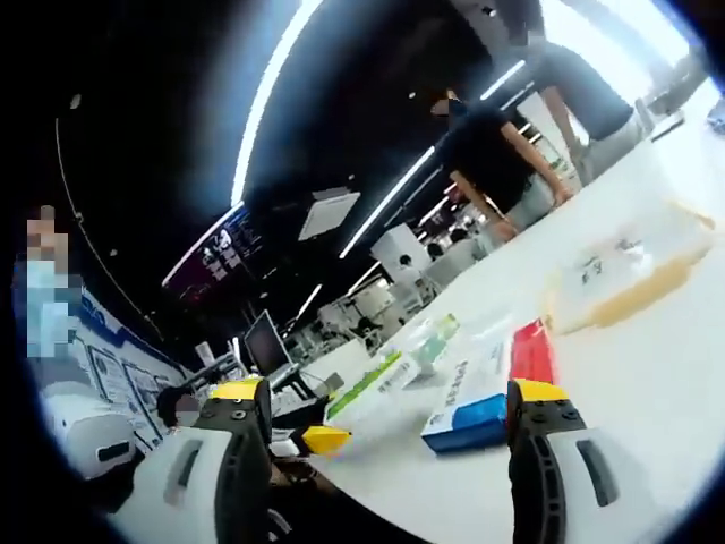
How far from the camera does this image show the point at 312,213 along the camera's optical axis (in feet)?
11.05

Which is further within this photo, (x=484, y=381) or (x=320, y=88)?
(x=320, y=88)

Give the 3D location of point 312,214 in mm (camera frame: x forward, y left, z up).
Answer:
(3386, 1048, 913)

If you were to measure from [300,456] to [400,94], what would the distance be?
3418mm

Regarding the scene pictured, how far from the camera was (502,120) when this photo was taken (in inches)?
33.50

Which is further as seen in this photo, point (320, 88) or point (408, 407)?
point (320, 88)

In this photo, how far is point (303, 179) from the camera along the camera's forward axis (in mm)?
2888

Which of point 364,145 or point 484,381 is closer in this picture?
point 484,381

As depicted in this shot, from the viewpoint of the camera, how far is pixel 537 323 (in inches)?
9.03

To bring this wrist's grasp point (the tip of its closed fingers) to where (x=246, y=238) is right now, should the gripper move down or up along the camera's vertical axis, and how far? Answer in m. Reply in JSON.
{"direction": "up", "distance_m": 0.210}

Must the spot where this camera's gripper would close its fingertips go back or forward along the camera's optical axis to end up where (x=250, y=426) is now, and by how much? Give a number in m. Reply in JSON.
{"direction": "back", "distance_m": 0.066}

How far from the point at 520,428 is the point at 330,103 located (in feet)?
9.38

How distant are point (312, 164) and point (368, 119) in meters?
0.94

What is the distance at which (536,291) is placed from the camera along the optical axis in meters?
0.35

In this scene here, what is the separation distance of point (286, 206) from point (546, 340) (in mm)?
3464

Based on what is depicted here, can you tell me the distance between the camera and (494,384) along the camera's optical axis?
184mm

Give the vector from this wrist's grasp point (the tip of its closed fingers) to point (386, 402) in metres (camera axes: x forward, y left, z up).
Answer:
(0.251, 0.003, -0.167)

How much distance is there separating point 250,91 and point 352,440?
2.33m

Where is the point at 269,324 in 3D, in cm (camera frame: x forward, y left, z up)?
(84.3, 44.0, -18.9)

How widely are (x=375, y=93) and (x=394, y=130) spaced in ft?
2.71

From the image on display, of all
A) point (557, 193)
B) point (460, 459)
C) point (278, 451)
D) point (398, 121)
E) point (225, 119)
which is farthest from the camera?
point (398, 121)

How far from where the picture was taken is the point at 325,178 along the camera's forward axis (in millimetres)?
3148

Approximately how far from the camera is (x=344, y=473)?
224mm

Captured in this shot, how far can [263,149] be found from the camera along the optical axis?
2.06m

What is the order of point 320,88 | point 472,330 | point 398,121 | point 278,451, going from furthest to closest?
point 398,121, point 320,88, point 472,330, point 278,451

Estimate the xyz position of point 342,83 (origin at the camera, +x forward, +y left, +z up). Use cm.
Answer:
(190.1, 42.0, 203.4)

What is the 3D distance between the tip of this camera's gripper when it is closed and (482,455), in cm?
11.5
